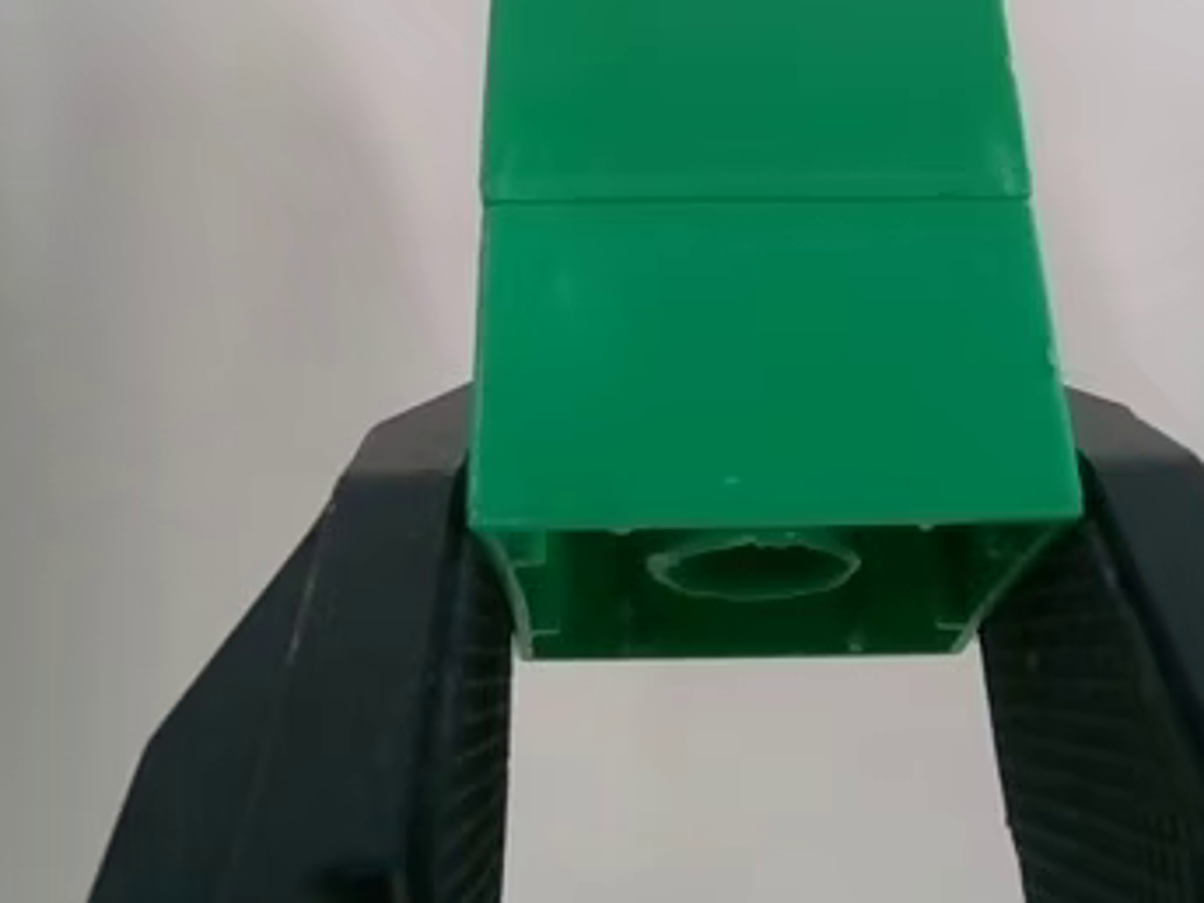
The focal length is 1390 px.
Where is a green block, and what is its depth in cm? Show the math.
Location: (754, 292)
Endpoints: (481, 297), (1048, 289)
Size in the image = sqrt((1048 - 481)^2 + (297 - 289)^2) = 567 px
Real size: about 3.1 cm
Distance = focal length * real size / size in the image = 1390 * 3.1 / 567 = 7.6 cm
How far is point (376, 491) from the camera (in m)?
0.076
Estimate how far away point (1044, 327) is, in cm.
7.6
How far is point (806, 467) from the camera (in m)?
0.072
